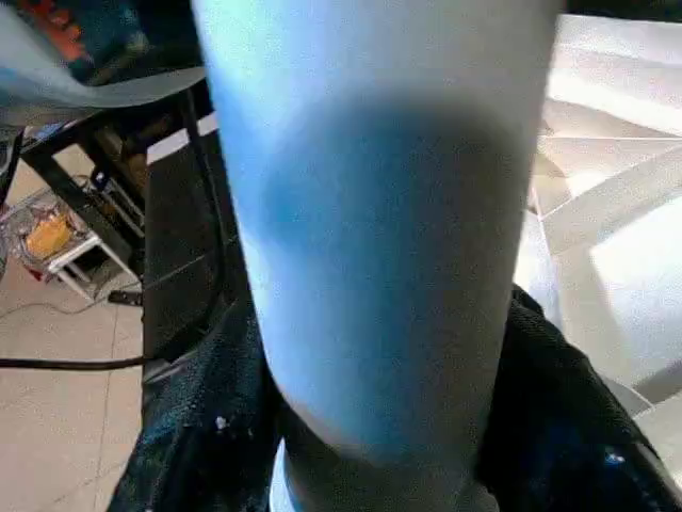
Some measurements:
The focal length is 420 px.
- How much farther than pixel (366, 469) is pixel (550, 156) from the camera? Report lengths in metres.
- 0.246 m
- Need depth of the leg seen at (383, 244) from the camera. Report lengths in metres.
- 0.047 m
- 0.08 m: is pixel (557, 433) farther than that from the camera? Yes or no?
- no
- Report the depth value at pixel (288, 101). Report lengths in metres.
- 0.041 m
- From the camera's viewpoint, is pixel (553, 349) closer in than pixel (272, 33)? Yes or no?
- no
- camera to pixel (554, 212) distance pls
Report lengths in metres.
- 0.264 m
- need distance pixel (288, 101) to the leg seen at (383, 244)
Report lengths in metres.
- 0.018 m
